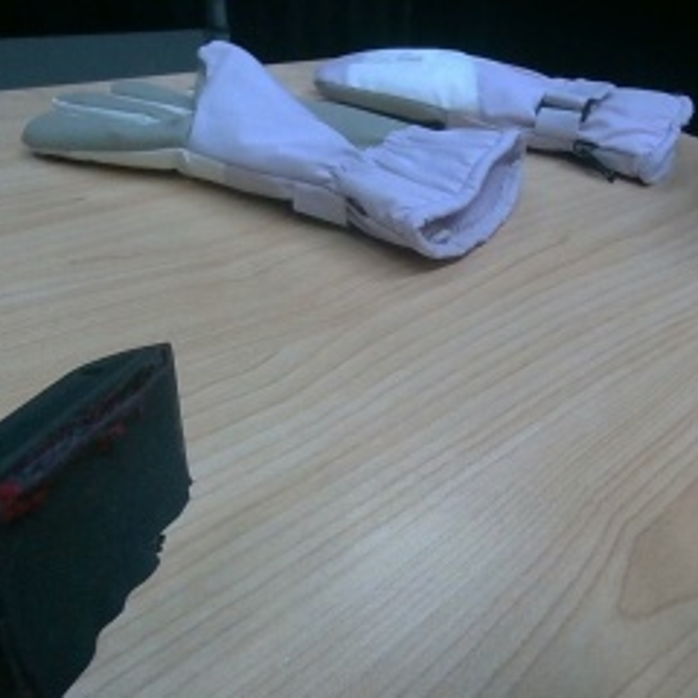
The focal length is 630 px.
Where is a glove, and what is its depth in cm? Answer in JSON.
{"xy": [612, 123], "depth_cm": 36.8}
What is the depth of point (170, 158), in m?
0.30
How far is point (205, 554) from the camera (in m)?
0.15
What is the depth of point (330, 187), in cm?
26.8
